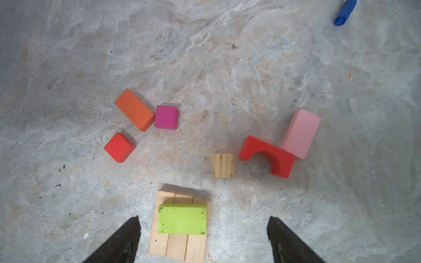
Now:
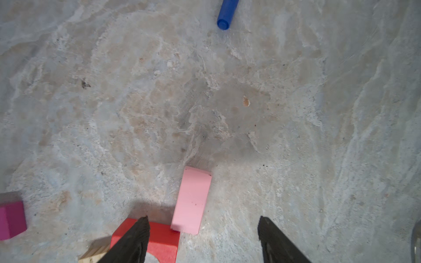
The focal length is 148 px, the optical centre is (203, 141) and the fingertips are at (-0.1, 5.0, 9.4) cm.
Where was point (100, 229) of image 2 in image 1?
[223, 142]
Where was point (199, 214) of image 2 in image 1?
[307, 144]
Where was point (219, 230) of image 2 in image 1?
[315, 168]
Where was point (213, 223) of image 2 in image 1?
[310, 160]
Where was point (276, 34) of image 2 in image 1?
[379, 33]
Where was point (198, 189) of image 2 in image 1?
[309, 125]
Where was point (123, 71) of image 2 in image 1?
[261, 42]
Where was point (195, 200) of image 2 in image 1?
[305, 133]
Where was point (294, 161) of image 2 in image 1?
[388, 129]
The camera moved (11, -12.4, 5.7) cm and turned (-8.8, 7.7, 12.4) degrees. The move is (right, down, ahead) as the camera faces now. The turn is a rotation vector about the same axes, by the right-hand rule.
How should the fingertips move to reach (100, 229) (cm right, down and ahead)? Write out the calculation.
Match in image 1: (223, 142)
Lens distortion: small
Corrected for the turn = (223, 142) rotated by (8.8, -7.7, -12.4) degrees = (201, 117)
Disparity in y = 117 - 229 = -112 px
Pixels from centre = 117 - 141 = -24 px
Depth = (focal length · move down - pixels from centre · move ahead) / disparity = (148 · (-12.4) - (-24) · 5.7) / (-112) = (-1835.2 - (-136.8)) / (-112) = -1698.4 / (-112) = 15.2 cm
Right of the camera ≈ -10.6 cm
Down from the camera ≈ 8.4 cm
Offset = (right, down, depth) - fingertips = (-10.6, 8.4, 15.2) - (-0.1, 5.0, 9.4) = (-10.5, 3.4, 5.8) cm
Would the fingertips close on that exact spot? no
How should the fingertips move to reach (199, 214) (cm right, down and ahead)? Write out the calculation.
Match in image 1: (307, 144)
Lens distortion: small
Corrected for the turn = (307, 144) rotated by (8.8, -7.7, -12.4) degrees = (277, 103)
Disparity in y = 103 - 214 = -111 px
Pixels from centre = 103 - 141 = -38 px
Depth = (focal length · move down - pixels from centre · move ahead) / disparity = (148 · (-12.4) - (-38) · 5.7) / (-111) = (-1835.2 - (-216.6)) / (-111) = -1618.6 / (-111) = 14.6 cm
Right of the camera ≈ -0.4 cm
Down from the camera ≈ 6.7 cm
Offset = (right, down, depth) - fingertips = (-0.4, 6.7, 14.6) - (-0.1, 5.0, 9.4) = (-0.3, 1.7, 5.2) cm
Would the fingertips close on that exact spot? no
